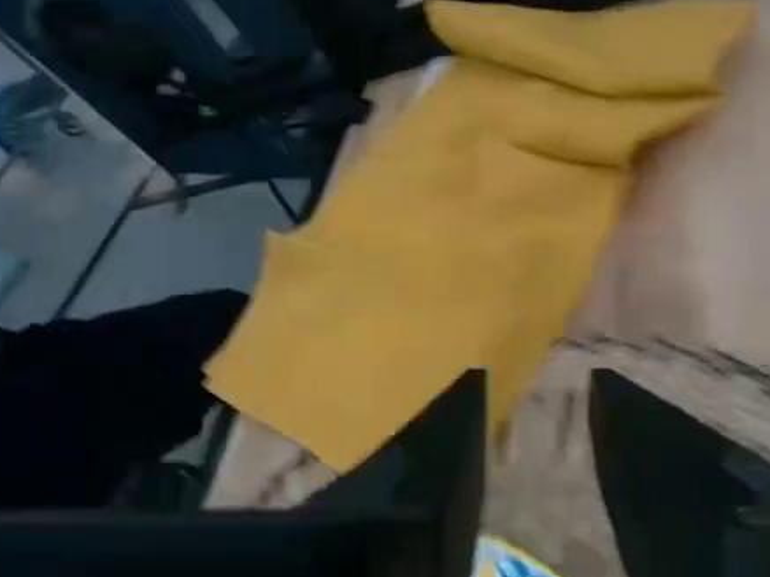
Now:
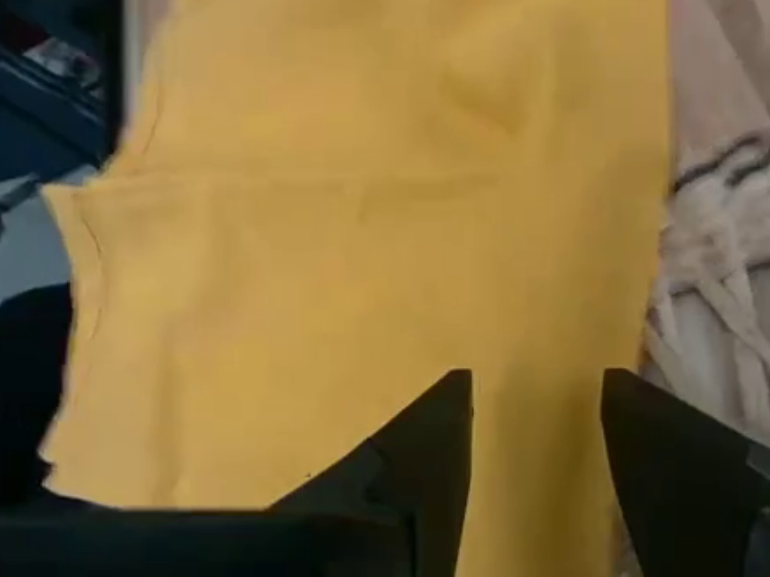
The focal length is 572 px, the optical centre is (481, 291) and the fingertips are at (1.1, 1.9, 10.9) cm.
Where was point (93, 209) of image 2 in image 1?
[288, 252]
